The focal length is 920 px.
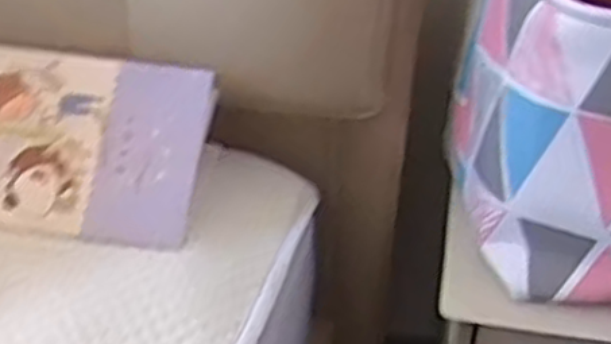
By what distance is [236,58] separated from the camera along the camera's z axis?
72.3cm

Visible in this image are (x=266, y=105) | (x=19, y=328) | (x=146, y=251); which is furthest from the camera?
(x=266, y=105)

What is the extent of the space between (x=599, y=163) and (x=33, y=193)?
0.408 metres

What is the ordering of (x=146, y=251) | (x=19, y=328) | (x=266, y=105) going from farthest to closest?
(x=266, y=105), (x=146, y=251), (x=19, y=328)

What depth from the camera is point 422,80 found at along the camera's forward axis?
107.4 cm

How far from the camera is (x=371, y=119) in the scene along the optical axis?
0.763 meters

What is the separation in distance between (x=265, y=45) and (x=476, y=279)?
0.241m

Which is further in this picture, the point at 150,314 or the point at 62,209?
the point at 62,209

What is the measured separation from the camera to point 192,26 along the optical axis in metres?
0.709

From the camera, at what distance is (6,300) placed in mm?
626

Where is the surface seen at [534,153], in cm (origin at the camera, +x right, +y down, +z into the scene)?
(15.9, -1.3, 63.1)

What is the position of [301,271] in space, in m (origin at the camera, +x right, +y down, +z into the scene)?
(-0.003, 0.074, 0.693)

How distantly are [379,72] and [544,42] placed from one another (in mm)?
169

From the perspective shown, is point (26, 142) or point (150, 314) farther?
point (26, 142)

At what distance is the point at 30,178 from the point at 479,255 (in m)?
0.340

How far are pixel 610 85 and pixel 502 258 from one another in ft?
0.568

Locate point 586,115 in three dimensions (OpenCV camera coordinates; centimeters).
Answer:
(18.4, -3.7, 59.2)

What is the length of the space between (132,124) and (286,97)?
0.407 feet

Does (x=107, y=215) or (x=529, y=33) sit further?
(x=107, y=215)

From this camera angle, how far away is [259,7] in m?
0.689

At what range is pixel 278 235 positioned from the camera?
0.711 m

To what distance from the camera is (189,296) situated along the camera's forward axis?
2.077 feet

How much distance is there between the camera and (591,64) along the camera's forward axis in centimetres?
57.4
